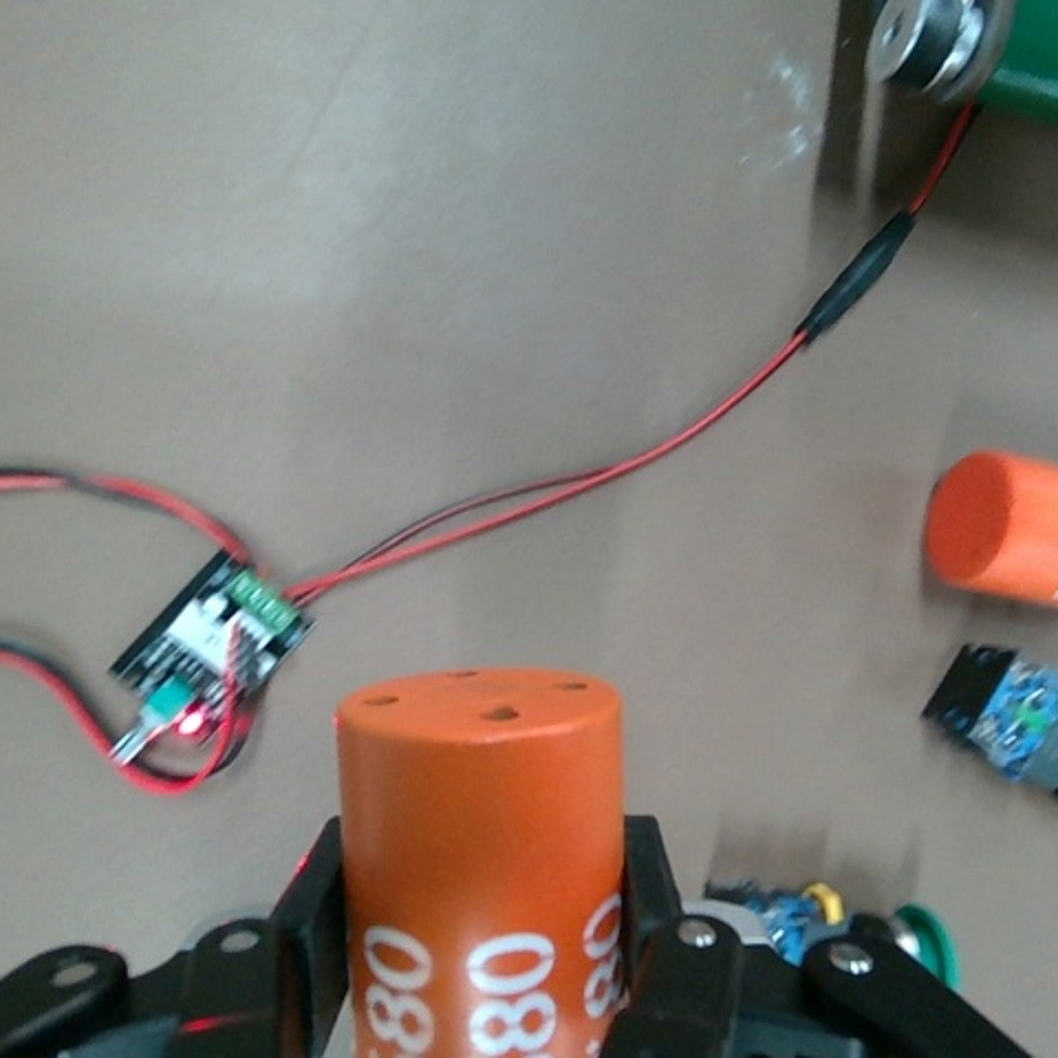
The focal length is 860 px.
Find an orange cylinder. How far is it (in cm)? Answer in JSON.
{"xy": [479, 776], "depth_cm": 11.4}
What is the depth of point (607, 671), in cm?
28.3
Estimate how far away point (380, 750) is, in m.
0.119
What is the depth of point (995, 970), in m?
0.309
